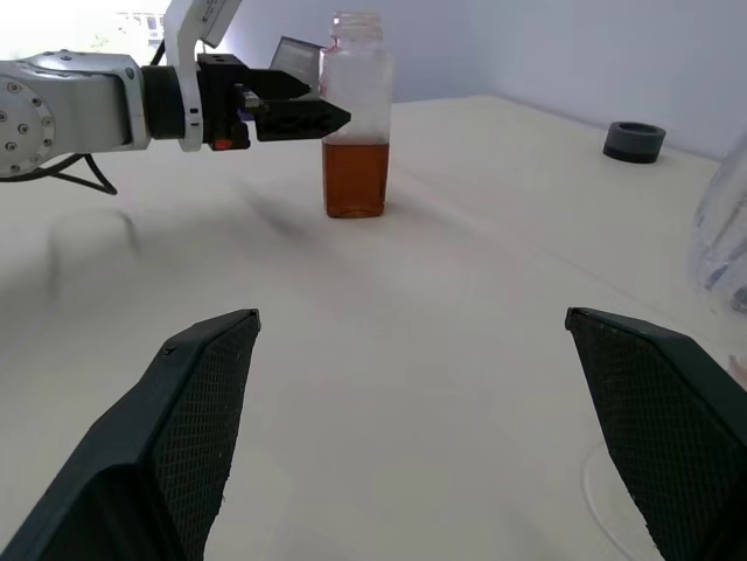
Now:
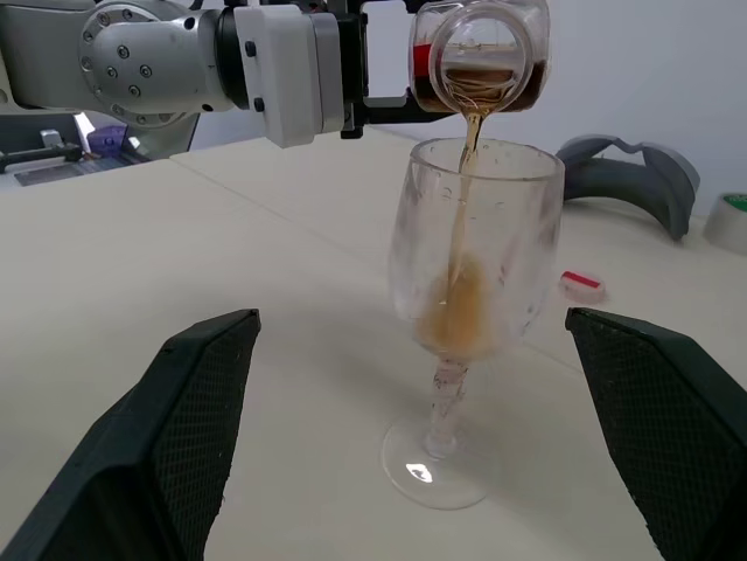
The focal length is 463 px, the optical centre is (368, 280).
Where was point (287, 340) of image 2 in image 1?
[423, 324]
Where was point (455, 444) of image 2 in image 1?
hidden
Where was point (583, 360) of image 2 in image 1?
on the gripper
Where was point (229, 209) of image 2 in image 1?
hidden
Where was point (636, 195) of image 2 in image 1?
out of view
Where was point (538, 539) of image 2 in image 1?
out of view
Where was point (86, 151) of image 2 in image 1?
hidden
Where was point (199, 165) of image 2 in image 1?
hidden
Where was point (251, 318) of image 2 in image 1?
on the gripper
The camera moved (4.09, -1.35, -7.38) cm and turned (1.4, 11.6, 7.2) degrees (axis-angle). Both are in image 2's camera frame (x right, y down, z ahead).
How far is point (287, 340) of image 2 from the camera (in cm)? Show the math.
Same point in image 1: (423, 324)
Lens distortion: small
Without the rotation = (423, 324) rotated by (-1.4, -11.6, -7.2) degrees = (335, 334)
Shift in x = 335 - 287 = 48 px
Pixels from centre = 335 - 368 = -33 px
Depth = (focal length × move right - pixels from centre × move ahead) / shift = (463 × 4.09 - (-33) × (-7.38)) / 48 = (1893.67 - 243.54) / 48 = 1650.13 / 48 = 34.4 cm
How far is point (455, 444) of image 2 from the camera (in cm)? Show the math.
Same point in image 1: hidden, so can't triangulate
Depth by eye ≈ 26.9 cm
